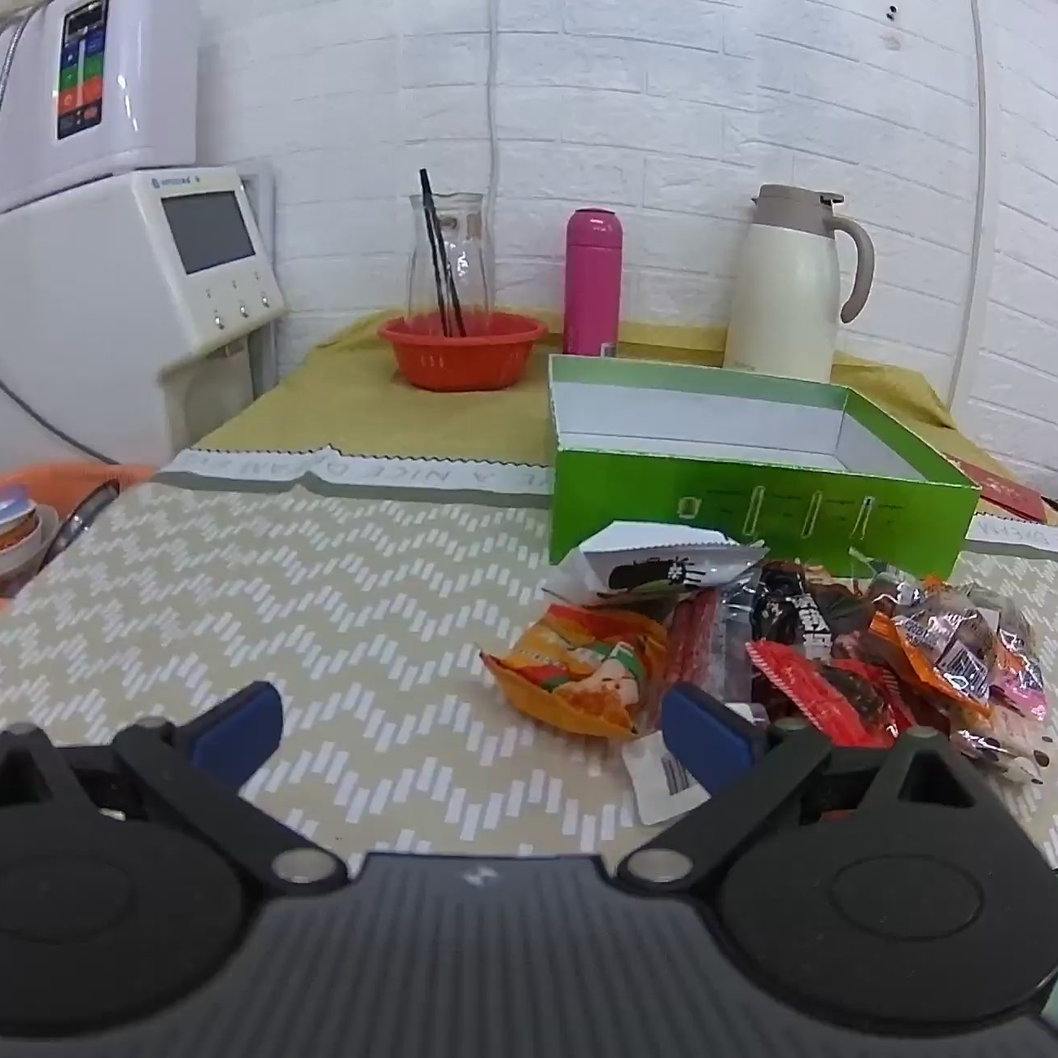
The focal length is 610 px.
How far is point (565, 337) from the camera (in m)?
0.651
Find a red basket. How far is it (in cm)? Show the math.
Location: (491, 358)
Endpoints: (396, 356), (532, 349)
Apparent size = √((532 − 396)² + (356 − 349)²) = 136 px
Actual size ≈ 13.8 cm
Depth = focal length × actual size / apparent size = 610 × 13.8 / 136 = 61.9 cm
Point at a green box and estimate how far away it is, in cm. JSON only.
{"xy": [789, 487], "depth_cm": 29.5}
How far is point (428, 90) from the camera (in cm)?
57.9
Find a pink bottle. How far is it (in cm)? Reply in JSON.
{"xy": [595, 240], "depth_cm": 58.1}
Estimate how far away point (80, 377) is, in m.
0.567
